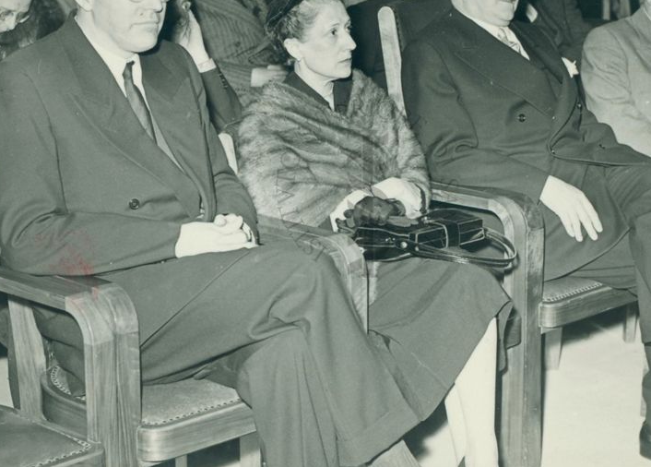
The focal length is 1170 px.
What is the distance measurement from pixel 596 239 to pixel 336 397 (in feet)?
3.50

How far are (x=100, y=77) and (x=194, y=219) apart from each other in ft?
1.10

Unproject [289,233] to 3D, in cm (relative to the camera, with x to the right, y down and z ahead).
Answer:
(-7, 0, 239)

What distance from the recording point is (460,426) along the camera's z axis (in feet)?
8.06

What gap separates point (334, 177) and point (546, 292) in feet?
2.03

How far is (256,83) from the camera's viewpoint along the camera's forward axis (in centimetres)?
370

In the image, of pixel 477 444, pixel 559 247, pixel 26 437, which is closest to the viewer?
pixel 26 437

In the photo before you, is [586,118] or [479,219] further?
[586,118]

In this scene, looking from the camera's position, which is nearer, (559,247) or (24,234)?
(24,234)

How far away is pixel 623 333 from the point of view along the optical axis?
147 inches

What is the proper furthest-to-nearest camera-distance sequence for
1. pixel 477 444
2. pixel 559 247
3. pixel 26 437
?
pixel 559 247 → pixel 477 444 → pixel 26 437

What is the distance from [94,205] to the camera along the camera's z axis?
7.30ft

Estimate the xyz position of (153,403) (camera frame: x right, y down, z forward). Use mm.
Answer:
(-306, 302, 2113)

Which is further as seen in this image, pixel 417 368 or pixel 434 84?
pixel 434 84

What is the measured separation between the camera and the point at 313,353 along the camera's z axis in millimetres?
2062

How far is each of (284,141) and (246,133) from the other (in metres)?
0.09

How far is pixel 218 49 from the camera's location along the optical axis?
423 cm

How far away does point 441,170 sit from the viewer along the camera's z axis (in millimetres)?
2958

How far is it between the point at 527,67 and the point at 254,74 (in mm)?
1044

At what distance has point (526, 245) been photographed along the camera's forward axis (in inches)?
107

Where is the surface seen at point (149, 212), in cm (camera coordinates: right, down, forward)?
(-34, -4, 227)

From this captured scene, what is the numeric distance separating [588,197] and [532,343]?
472 millimetres

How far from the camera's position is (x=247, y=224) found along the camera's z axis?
2395 mm
